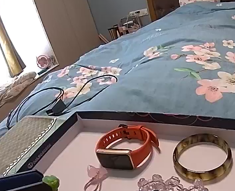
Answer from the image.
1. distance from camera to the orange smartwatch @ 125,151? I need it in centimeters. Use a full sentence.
The range from the camera to the orange smartwatch @ 125,151 is 20.1 centimeters.
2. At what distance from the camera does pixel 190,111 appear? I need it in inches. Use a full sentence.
Pixel 190,111 has a depth from the camera of 15.8 inches.
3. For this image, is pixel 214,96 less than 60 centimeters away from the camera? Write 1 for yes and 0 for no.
1
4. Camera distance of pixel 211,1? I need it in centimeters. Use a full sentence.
Pixel 211,1 has a depth from the camera of 164.6 centimeters.
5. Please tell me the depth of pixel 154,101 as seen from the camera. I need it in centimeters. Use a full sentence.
The distance from the camera to pixel 154,101 is 46.1 centimeters.
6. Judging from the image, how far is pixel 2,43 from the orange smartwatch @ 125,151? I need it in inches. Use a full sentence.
As the crow flies, pixel 2,43 to the orange smartwatch @ 125,151 is 101.7 inches.
